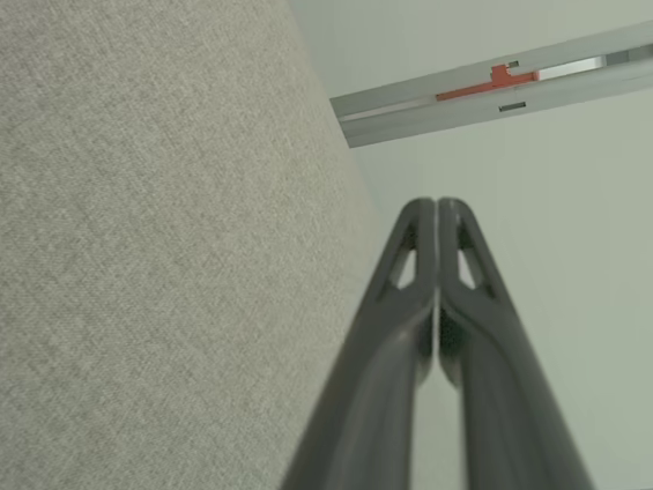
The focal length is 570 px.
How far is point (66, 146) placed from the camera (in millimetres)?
197

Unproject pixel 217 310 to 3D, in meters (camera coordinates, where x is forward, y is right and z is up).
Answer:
(0.256, -0.045, -0.027)

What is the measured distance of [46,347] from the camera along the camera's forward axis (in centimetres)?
18.4

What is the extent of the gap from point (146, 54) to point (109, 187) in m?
0.063

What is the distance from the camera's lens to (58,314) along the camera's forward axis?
0.189 meters

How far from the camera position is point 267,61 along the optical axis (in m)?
0.332

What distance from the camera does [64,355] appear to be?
189 millimetres

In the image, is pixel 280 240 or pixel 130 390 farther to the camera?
pixel 280 240

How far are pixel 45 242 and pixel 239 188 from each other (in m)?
0.109

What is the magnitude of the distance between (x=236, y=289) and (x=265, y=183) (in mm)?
65

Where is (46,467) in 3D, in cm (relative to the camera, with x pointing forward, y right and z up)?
(18.0, -7.9, -6.3)

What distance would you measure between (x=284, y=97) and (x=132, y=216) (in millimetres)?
155

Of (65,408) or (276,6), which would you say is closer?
(65,408)

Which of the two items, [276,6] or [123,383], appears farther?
[276,6]

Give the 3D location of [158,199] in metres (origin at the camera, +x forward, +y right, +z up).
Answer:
(0.232, -0.064, 0.018)

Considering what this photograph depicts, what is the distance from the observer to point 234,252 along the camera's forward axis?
27.2 cm

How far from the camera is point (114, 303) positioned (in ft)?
0.680

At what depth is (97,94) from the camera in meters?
0.211

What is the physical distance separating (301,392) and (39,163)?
0.176m

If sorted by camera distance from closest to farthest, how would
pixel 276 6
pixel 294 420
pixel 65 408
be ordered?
pixel 65 408, pixel 294 420, pixel 276 6

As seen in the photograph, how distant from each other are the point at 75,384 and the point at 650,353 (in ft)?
2.853

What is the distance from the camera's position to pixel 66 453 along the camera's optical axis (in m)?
0.186

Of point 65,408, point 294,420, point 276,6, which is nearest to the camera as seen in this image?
point 65,408
